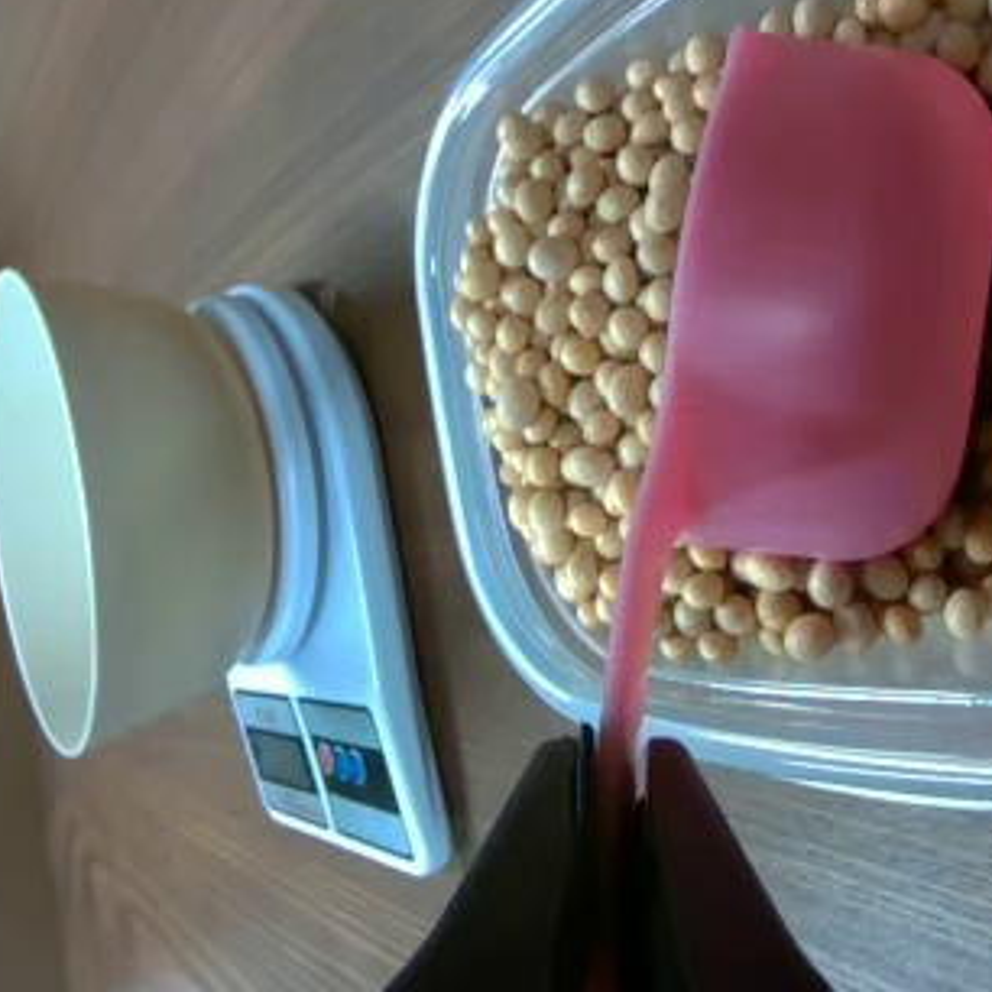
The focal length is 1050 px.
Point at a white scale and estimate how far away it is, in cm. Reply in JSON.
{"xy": [325, 701], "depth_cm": 38.1}
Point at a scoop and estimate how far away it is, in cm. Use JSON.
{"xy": [844, 192], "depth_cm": 11.5}
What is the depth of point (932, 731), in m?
0.122
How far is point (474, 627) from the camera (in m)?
0.336
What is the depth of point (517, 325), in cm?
17.8
